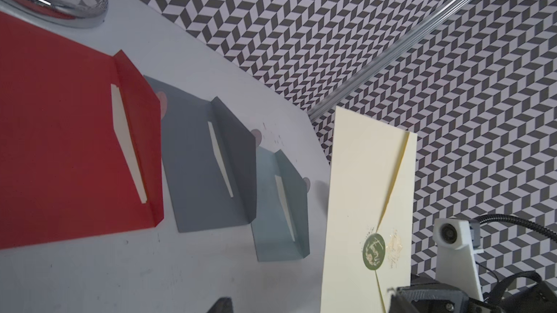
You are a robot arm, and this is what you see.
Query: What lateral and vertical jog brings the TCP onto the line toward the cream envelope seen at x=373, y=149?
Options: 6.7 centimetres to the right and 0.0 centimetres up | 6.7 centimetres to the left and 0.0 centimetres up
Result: 6.7 centimetres to the right and 0.0 centimetres up
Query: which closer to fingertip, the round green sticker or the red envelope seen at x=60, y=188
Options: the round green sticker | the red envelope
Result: the round green sticker
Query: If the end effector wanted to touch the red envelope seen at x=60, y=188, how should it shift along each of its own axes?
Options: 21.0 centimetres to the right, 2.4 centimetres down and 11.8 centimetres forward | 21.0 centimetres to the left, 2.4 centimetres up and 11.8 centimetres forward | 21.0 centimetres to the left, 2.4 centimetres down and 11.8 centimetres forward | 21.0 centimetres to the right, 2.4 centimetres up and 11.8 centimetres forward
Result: 21.0 centimetres to the left, 2.4 centimetres down and 11.8 centimetres forward
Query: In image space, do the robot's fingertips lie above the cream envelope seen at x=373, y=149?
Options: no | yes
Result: no
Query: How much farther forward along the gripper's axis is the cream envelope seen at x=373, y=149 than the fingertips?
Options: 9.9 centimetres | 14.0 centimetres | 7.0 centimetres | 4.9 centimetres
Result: 14.0 centimetres
